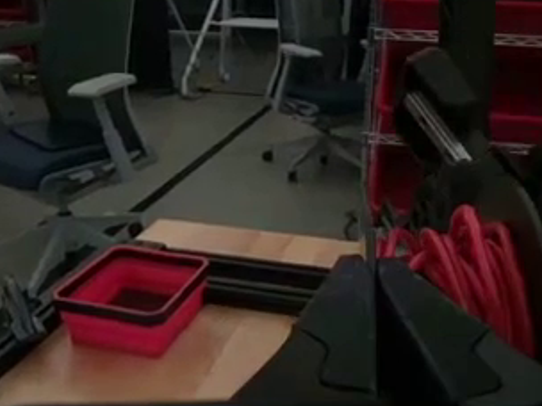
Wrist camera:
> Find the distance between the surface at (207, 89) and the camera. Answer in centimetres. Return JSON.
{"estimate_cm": 487.6}
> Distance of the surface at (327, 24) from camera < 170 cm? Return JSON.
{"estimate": false}
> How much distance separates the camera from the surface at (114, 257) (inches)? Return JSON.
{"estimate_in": 24.5}
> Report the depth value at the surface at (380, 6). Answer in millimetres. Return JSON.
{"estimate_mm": 1660}
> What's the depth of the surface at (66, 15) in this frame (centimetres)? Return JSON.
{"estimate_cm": 209.6}
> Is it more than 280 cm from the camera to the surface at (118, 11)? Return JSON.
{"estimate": false}
